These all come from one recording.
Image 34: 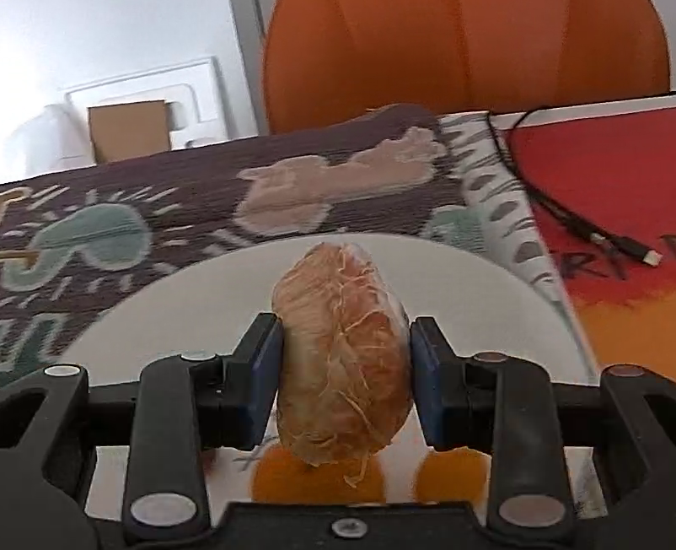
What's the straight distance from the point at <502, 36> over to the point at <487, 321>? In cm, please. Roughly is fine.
54 centimeters
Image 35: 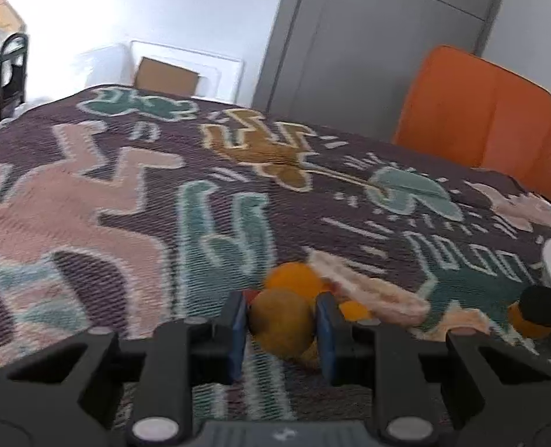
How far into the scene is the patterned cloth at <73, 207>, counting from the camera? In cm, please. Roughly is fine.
27 centimeters
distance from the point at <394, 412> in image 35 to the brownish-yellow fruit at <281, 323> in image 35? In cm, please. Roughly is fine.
7 centimeters
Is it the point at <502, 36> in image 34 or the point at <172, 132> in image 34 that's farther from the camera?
The point at <172, 132> in image 34
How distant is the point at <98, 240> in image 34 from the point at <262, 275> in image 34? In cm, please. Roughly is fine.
18 centimeters
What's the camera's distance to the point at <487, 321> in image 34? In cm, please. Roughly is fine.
24 centimeters
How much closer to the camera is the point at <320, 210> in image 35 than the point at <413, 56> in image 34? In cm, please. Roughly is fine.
33 centimeters
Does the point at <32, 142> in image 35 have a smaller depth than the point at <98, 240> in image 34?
Yes
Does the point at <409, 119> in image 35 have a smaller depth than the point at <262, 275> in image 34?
No
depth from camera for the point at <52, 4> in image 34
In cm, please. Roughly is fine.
149 centimeters
